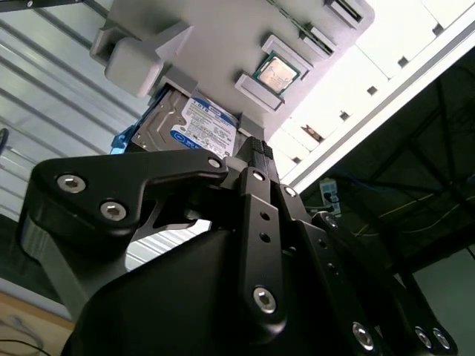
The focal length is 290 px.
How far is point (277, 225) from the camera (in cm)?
9.6
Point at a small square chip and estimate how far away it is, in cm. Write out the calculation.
Location: (276, 73)
Edge pixels: (263, 64), (289, 84)
Span in the image = sqrt((289 - 263)**2 + (84 - 64)**2) = 33 px
True span ~ 3.5 cm
Distance = focal length * true span / span in the image = 290 * 3.5 / 33 = 30.8 cm
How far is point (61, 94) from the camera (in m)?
0.35
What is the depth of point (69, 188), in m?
0.07
